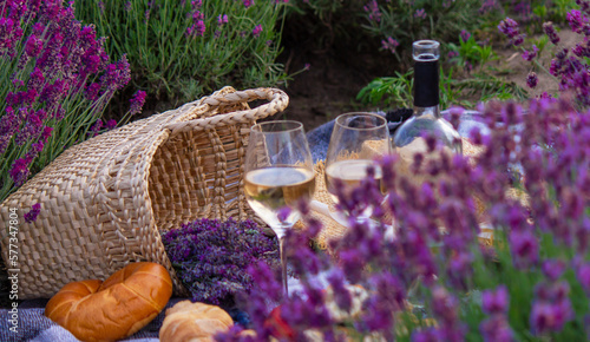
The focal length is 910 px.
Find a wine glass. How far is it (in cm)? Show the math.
Location: (279, 177)
Edges: (277, 122), (286, 294)
Size in pixels = √((286 − 277)² + (294 − 122)²) = 172 px
True size ≈ 19.8 cm
Distance = focal length × true size / size in pixels = 910 × 19.8 / 172 = 104.8 cm
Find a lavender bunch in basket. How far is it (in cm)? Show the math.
Location: (218, 257)
Edges: (170, 260), (277, 252)
Size in pixels = √((277 − 170)² + (260 − 252)²) = 107 px
True size ≈ 14.5 cm
Distance = focal length × true size / size in pixels = 910 × 14.5 / 107 = 123.3 cm
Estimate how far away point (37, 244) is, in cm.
120.3
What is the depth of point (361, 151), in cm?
103.8
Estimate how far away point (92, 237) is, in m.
1.189
